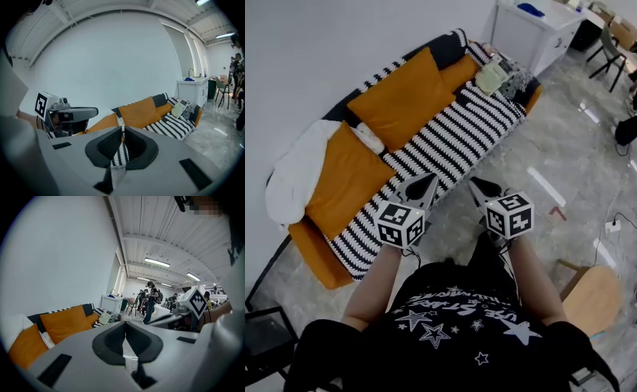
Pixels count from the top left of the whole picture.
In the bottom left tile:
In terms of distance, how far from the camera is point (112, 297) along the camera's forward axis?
1479 mm

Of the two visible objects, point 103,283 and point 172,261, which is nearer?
point 103,283

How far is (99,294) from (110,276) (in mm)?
1123

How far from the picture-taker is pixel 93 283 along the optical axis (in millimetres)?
1066

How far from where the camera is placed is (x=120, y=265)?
3.274m

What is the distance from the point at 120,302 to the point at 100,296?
2.310 feet

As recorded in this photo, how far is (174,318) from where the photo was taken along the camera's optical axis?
11.4 centimetres

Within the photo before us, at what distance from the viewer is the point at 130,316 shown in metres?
2.481

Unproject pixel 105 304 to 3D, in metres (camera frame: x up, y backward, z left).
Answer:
(-0.276, -1.514, 0.485)

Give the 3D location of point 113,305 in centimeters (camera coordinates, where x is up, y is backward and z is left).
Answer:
(-31.1, -149.8, 27.1)

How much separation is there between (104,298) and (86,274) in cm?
84.0

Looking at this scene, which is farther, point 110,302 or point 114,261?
point 114,261

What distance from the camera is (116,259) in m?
2.358

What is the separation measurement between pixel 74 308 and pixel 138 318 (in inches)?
94.67

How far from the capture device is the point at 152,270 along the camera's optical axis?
12.001 ft

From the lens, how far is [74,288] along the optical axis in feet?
2.113

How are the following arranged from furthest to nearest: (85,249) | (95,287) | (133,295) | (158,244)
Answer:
1. (133,295)
2. (158,244)
3. (95,287)
4. (85,249)
